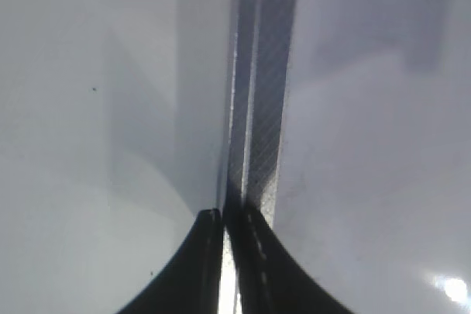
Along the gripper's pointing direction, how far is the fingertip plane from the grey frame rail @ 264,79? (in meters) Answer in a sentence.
Moving straight along its axis, the tool tip reaches the level of the grey frame rail @ 264,79 after 0.021 meters.
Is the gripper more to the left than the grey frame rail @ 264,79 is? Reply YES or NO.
YES
